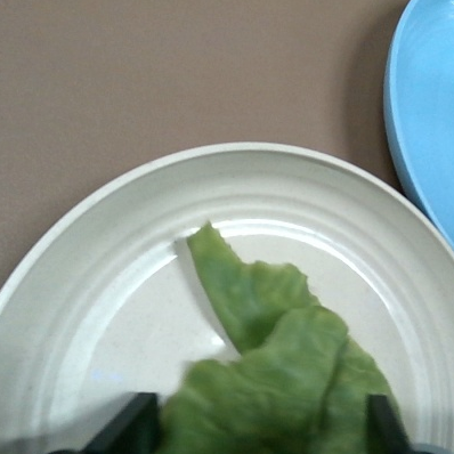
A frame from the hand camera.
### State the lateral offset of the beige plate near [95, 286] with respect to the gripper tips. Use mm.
left by 54

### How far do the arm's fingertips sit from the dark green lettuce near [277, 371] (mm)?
27

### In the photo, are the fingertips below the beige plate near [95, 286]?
yes

